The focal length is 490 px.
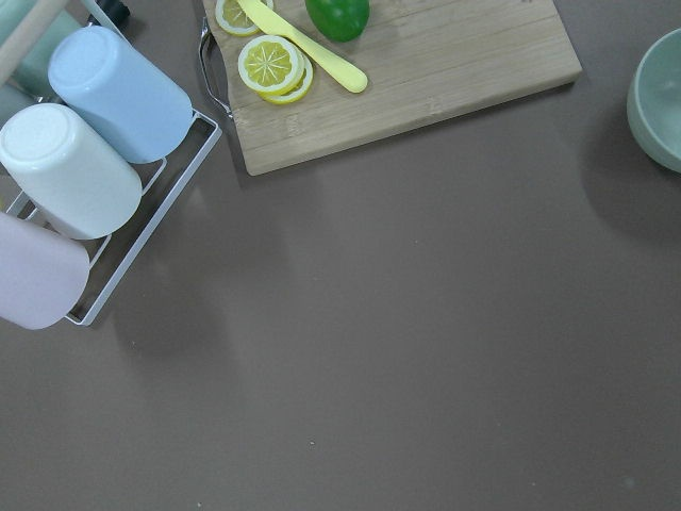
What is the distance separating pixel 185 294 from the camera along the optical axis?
0.456 m

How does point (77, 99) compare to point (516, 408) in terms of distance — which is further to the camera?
point (516, 408)

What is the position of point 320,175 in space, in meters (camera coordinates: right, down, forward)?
(-0.019, -0.079, 0.470)

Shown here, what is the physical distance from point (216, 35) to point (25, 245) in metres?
0.275

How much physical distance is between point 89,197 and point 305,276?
0.615ft

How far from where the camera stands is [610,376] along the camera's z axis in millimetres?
422

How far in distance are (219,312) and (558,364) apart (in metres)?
0.301

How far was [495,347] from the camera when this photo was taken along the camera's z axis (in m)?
0.432

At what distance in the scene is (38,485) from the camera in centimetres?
43.1

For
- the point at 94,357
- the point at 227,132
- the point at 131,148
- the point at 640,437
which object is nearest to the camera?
the point at 131,148

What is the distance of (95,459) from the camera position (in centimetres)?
43.3

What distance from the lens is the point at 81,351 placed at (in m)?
0.452

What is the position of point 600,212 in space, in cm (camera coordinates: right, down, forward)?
(23.5, -4.2, 44.8)

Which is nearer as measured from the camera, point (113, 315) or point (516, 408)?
point (516, 408)

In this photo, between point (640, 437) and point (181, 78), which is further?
point (181, 78)

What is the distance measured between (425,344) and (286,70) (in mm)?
279

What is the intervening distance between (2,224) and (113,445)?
0.218m

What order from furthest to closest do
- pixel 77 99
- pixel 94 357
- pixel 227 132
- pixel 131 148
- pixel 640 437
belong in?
pixel 227 132
pixel 94 357
pixel 640 437
pixel 131 148
pixel 77 99

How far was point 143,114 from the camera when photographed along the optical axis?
1.177 ft

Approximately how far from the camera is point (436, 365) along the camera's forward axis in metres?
0.431

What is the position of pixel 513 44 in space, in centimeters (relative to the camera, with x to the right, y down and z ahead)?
(16.3, -20.3, 46.7)

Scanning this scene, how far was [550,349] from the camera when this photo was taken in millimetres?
428

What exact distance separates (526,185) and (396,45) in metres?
0.181
